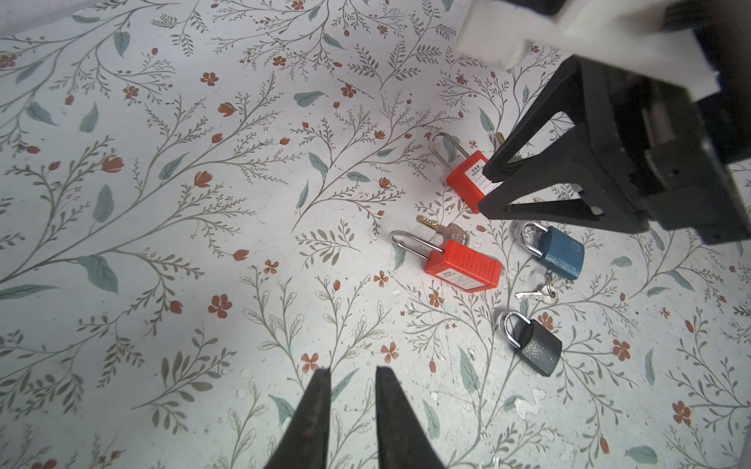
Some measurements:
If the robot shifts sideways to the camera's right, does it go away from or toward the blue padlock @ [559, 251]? toward
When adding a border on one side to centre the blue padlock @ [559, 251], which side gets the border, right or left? right
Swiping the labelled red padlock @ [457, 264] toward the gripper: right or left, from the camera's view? left
